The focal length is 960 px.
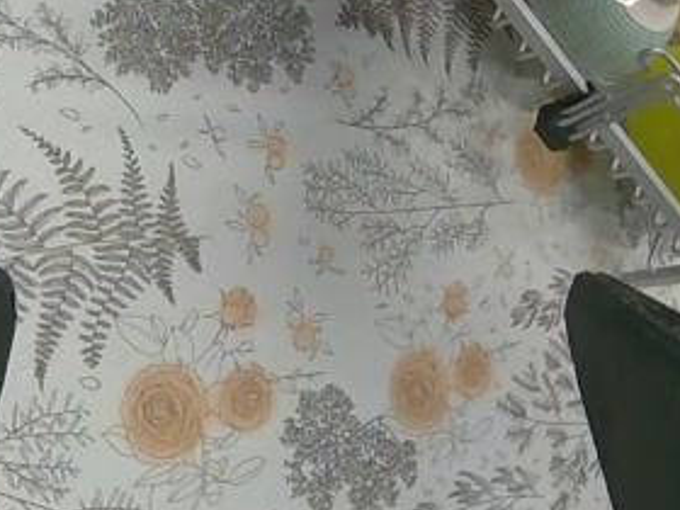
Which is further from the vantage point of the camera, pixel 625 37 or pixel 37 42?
pixel 625 37

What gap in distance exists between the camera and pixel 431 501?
488mm

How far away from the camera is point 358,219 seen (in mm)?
477

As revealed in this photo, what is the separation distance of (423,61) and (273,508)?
9.78 inches

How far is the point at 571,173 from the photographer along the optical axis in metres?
0.595

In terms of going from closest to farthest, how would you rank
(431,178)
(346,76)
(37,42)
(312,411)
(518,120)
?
(37,42), (312,411), (346,76), (431,178), (518,120)

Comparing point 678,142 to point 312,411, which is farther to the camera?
point 678,142

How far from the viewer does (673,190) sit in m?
0.556

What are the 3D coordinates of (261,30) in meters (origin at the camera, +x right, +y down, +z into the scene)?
(-0.038, -0.108, 0.450)

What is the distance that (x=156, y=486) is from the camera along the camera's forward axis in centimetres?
39.1

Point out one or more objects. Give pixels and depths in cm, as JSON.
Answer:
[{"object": "mint bowl", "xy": [608, 3], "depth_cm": 49.1}]

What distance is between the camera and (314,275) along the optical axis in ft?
1.495

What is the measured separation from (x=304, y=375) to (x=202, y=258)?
0.246 ft

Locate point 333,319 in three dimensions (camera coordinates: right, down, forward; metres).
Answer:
(-0.003, 0.030, 0.460)

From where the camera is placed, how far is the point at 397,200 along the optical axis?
1.625 feet

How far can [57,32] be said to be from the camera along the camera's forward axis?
1.250ft

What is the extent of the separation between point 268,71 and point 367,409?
0.555 ft

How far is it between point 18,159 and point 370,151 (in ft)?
0.613
